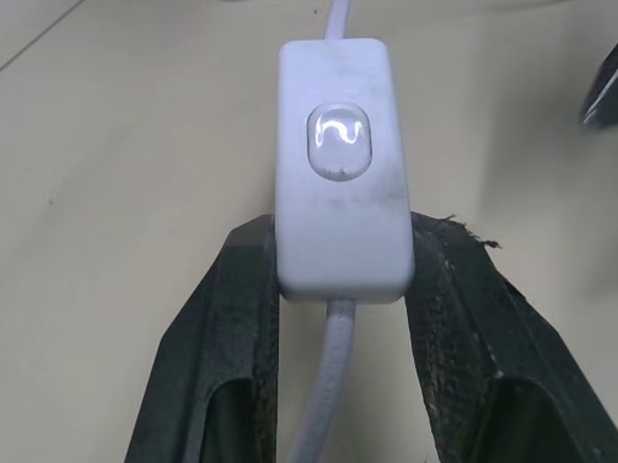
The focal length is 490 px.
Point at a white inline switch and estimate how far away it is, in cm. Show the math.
Position in the image: (343, 177)
Edges: (277, 174), (405, 169)
Apparent size = √((405 − 277)² + (174 − 169)²) = 128 px
Actual size ≈ 2.3 cm
Depth = focal length × actual size ÷ apparent size = 490 × 2.3 ÷ 128 = 8.8 cm
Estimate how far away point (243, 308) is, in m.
0.067
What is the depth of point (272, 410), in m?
0.071
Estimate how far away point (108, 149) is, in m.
0.196
